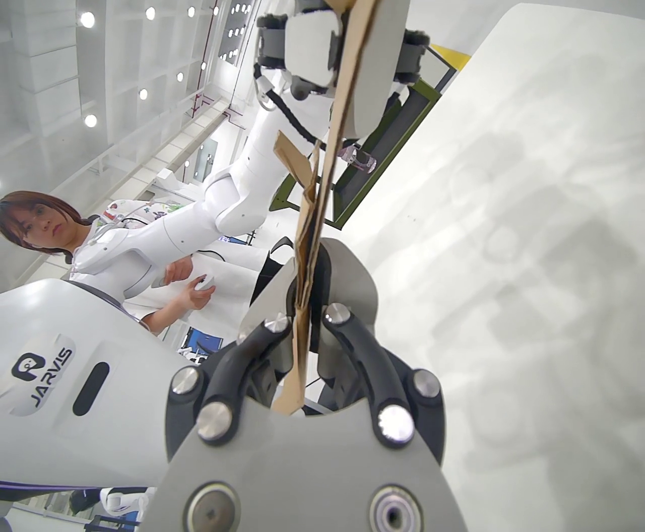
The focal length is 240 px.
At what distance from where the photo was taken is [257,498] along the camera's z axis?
0.147 ft

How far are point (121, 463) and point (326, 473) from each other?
439mm

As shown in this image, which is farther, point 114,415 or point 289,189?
point 289,189

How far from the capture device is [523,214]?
0.843 feet

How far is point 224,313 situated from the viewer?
2.722ft

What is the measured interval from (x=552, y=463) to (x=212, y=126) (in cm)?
740.9

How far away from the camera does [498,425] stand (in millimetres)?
213

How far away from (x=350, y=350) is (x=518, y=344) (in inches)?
9.79

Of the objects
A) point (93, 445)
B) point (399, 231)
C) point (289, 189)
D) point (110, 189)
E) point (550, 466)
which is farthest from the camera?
point (110, 189)

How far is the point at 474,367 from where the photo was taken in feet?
0.84

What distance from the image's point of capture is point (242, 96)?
20.534 ft

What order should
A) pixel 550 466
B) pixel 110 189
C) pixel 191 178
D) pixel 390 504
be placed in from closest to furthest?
1. pixel 390 504
2. pixel 550 466
3. pixel 110 189
4. pixel 191 178

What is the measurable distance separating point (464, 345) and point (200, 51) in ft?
26.16

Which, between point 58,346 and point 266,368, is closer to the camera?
point 266,368

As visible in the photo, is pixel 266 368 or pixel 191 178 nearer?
pixel 266 368

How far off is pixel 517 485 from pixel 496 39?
0.60 meters

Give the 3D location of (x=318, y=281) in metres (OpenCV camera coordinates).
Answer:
(0.001, 0.012, 0.106)

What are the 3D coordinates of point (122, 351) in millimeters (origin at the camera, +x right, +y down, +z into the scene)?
(-291, 146, 344)

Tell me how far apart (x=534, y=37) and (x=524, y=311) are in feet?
1.26

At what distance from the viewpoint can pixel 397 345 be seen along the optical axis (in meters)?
0.38

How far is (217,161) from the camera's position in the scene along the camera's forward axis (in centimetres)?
609.8

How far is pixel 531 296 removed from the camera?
226mm

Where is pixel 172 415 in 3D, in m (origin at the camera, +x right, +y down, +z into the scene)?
(-0.038, 0.043, 0.061)
